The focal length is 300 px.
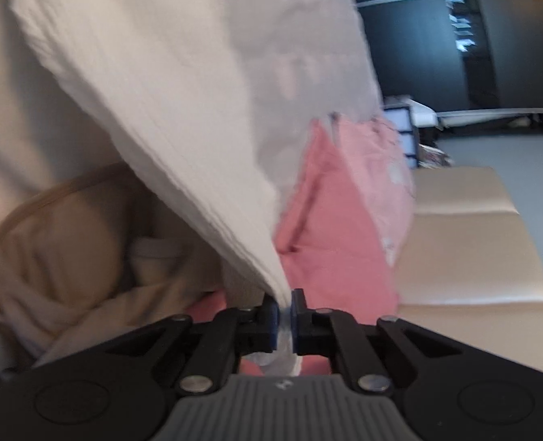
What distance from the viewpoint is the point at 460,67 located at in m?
1.672

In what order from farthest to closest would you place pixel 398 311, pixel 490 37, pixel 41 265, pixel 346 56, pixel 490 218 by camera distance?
pixel 490 37 > pixel 490 218 > pixel 346 56 > pixel 398 311 > pixel 41 265

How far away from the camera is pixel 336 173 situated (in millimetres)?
480

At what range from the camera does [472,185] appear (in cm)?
109.2

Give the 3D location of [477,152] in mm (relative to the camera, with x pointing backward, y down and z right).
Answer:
(-1649, -462, 1364)

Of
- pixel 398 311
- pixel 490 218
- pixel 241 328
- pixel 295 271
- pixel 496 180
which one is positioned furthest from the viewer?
pixel 496 180

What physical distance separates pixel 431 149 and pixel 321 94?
1.234 meters

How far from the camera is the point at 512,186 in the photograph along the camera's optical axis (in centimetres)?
118.5

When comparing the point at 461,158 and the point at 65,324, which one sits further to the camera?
the point at 461,158

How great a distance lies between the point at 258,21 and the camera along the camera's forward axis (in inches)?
14.11

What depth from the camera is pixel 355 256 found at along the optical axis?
41.5 cm

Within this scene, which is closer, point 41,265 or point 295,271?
point 41,265

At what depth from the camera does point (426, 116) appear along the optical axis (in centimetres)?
134.5

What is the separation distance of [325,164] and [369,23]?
6.442 feet

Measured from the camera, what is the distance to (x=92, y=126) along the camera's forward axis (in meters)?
0.169

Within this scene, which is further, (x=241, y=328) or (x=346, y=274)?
(x=346, y=274)

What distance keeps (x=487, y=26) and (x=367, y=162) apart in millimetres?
1920

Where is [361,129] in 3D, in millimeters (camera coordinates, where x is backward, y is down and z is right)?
(-788, -253, 247)

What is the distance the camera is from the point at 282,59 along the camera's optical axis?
0.421 meters

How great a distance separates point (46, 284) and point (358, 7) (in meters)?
2.391

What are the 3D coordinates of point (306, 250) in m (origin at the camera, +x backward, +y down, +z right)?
(-0.370, 0.037, 0.042)

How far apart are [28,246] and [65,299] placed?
0.110 ft

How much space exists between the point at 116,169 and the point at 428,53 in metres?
2.292
